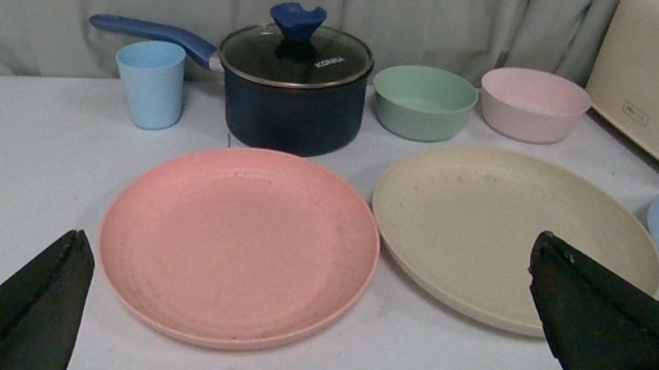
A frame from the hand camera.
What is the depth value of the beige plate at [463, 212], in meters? Approximately 0.502 meters
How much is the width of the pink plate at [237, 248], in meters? Approximately 0.221 meters
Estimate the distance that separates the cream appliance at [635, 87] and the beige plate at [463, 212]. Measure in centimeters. Approximately 28.9 centimeters
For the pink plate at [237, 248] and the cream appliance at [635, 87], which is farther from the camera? The cream appliance
